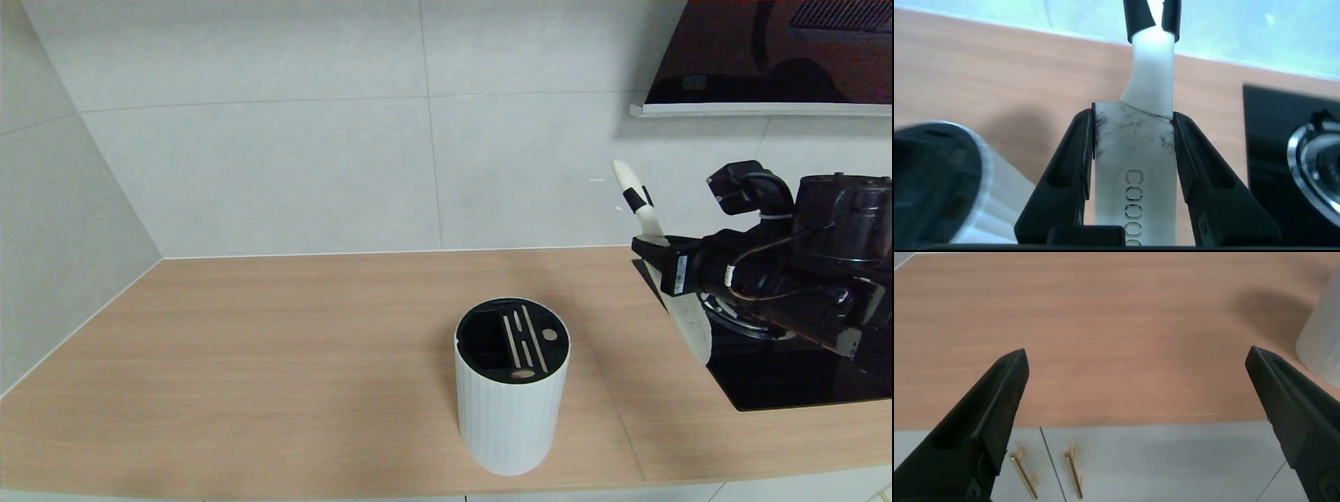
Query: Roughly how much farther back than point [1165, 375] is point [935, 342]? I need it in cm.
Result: 6.9
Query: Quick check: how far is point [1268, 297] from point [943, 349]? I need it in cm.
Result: 64.4
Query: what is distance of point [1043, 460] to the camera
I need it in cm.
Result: 47.3
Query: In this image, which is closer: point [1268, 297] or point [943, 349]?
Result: point [943, 349]
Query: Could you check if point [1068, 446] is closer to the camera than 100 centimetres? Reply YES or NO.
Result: YES
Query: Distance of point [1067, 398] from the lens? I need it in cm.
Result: 40.9
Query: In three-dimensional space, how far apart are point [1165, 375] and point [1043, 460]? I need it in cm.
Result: 23.7
